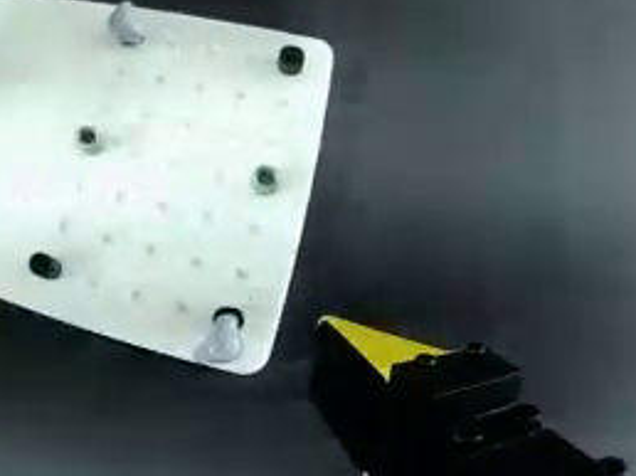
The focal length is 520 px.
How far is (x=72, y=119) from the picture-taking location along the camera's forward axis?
0.22m

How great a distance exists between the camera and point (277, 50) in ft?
0.80

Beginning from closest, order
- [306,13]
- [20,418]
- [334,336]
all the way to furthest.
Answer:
1. [334,336]
2. [20,418]
3. [306,13]

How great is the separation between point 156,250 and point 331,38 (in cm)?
13.9

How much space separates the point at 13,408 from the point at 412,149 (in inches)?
8.54

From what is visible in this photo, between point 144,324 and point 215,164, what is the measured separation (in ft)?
0.25

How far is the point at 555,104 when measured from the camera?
0.889 ft

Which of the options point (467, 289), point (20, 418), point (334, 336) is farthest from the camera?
point (467, 289)

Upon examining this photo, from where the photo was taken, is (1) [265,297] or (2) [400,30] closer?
(1) [265,297]

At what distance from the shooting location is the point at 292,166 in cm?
23.0

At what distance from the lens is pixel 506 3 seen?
282mm

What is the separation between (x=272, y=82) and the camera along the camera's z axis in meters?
0.24

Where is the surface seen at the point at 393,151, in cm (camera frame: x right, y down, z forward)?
(3.7, -3.9, 24.7)

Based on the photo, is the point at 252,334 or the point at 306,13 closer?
the point at 252,334

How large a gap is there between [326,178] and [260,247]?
45mm

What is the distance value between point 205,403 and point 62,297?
0.248 feet

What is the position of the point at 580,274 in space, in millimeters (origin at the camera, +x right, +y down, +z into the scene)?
(141, 25, 250)

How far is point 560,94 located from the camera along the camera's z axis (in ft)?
0.90

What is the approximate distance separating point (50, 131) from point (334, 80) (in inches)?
5.51

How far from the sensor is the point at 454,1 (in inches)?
10.87

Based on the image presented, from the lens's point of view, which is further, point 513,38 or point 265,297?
point 513,38

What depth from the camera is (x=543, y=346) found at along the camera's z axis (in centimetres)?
23.9

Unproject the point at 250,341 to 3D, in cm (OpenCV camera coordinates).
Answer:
(-2.6, 4.2, 21.1)
